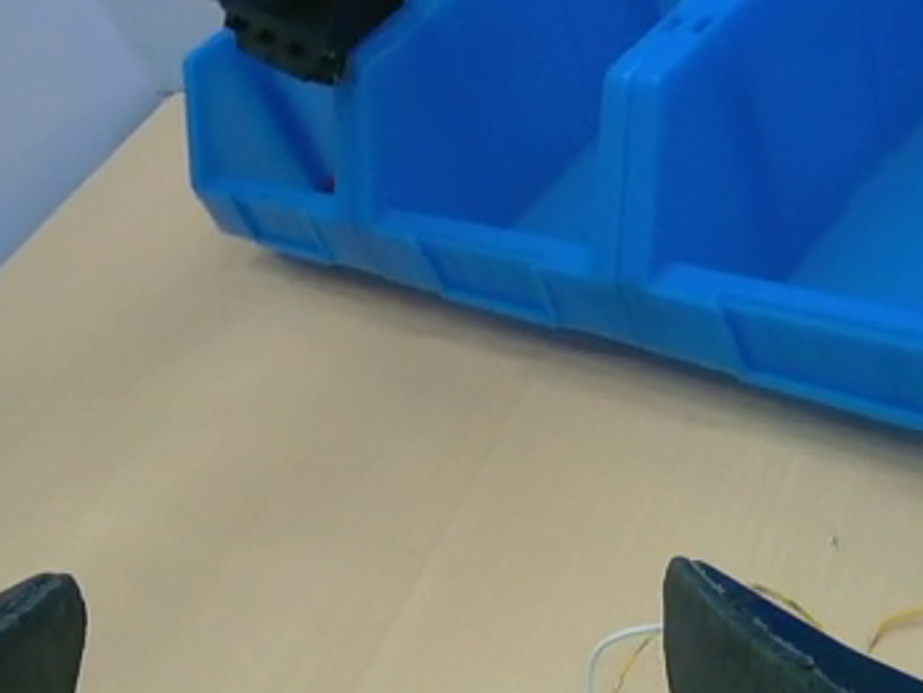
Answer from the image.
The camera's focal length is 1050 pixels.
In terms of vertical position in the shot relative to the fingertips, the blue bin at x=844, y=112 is further up.
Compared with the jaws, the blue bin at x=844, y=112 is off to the right.
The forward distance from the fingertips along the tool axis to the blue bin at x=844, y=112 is 10.7 in.
